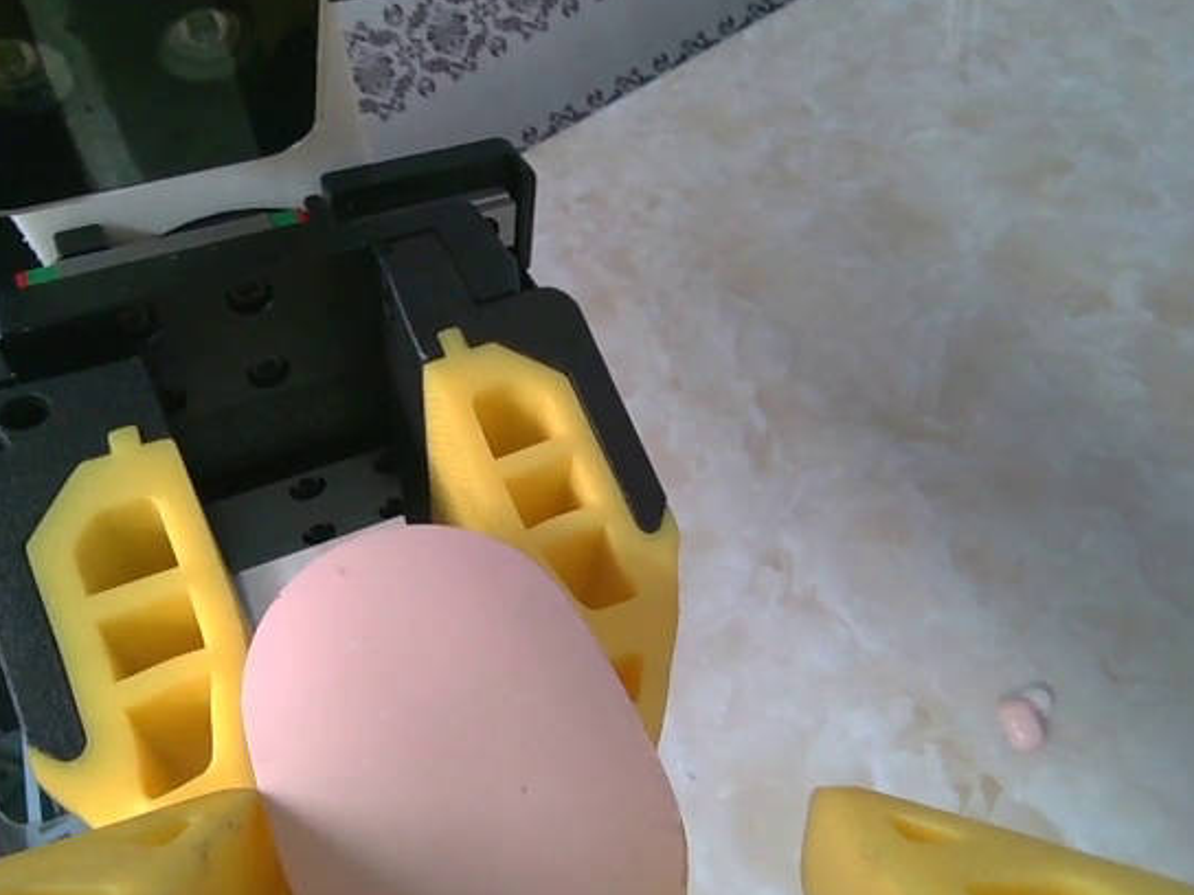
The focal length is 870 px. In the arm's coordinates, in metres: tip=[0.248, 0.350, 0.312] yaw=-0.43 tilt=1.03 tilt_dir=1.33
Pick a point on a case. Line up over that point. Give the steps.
Case: at (462, 782)
Spot straight below the gripper: (544, 831)
Gap right in the image: about -0.006 m
Gap up in the image: about 0.003 m
Image right, in the arm's axes = (cos(yaw), sin(yaw)) = (cos(-0.43), sin(-0.43)) = (0.909, -0.417)
Image up, in the arm's axes = (-sin(yaw), cos(yaw)) = (0.417, 0.909)
Move = gap right * image right + gap up * image up = -0.006 * (0.909, -0.417) + 0.003 * (0.417, 0.909) = (-0.004, 0.005) m
Target = tip + move = (0.248, 0.350) + (-0.004, 0.005) = (0.244, 0.355) m
Length of the move = sqrt((-0.004)^2 + 0.005^2) = 0.006 m
Already lined up (within 0.02 m)? 0.006 < 0.02, so yes
